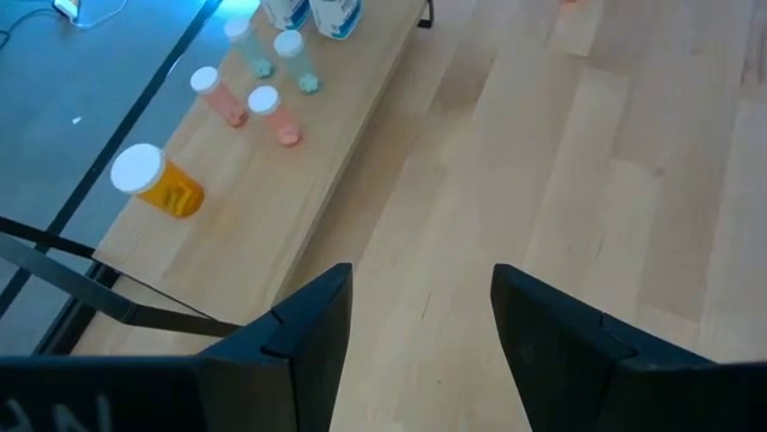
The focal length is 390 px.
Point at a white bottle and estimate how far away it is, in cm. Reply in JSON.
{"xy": [337, 17], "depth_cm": 39.0}
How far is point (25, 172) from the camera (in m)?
1.64
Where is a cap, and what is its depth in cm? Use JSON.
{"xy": [139, 162], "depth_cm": 32.0}
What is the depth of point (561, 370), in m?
0.07
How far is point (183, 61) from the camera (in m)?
1.72
